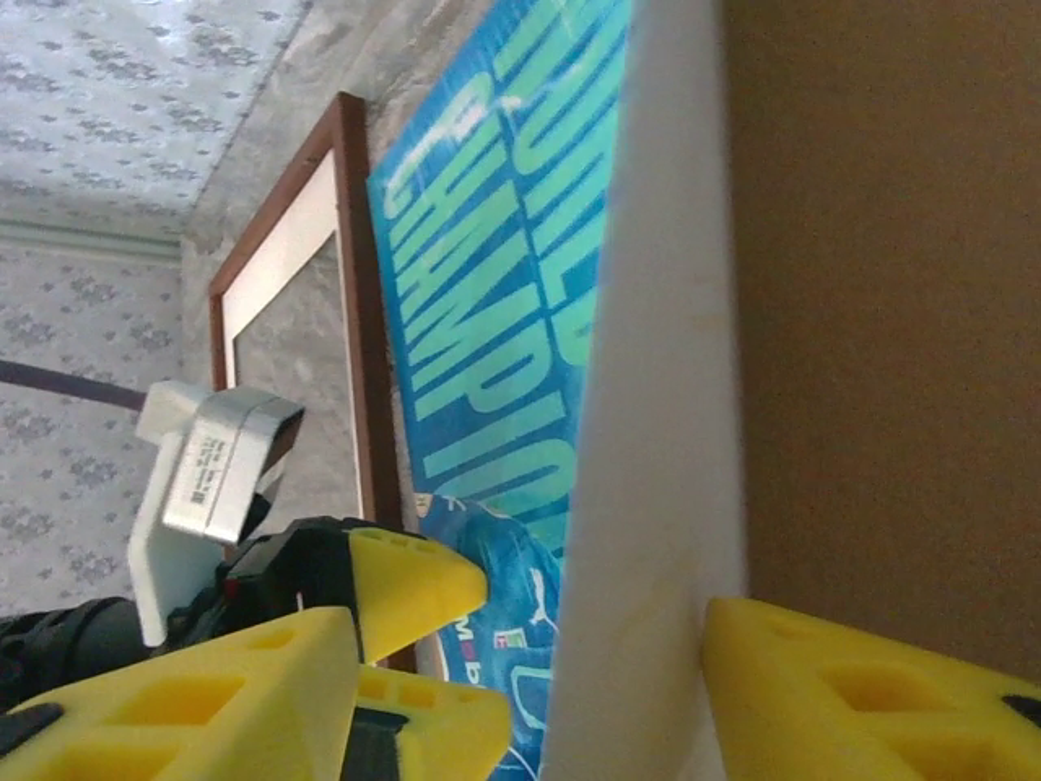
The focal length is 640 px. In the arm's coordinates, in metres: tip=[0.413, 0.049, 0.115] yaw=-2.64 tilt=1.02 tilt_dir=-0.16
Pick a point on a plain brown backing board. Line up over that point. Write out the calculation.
Plain brown backing board: pixel (887, 117)
Going straight down, the gripper lands at: (615, 612)
Gap right in the picture ≈ 0.019 m
Gap up in the picture ≈ 0.103 m
Picture right, in the arm's axes = (cos(yaw), sin(yaw)) = (cos(-2.64), sin(-2.64)) = (-0.877, -0.481)
Picture up, in the arm's axes = (-sin(yaw), cos(yaw)) = (0.481, -0.877)
Move = gap right * picture right + gap up * picture up = 0.019 * (-0.877, -0.481) + 0.103 * (0.481, -0.877) = (0.033, -0.099) m
Target = tip + move = (0.413, 0.049) + (0.033, -0.099) = (0.446, -0.050) m
Length of the move = sqrt(0.033^2 + (-0.099)^2) = 0.104 m
Already lined up (within 0.02 m)? 0.104 >= 0.02, so no
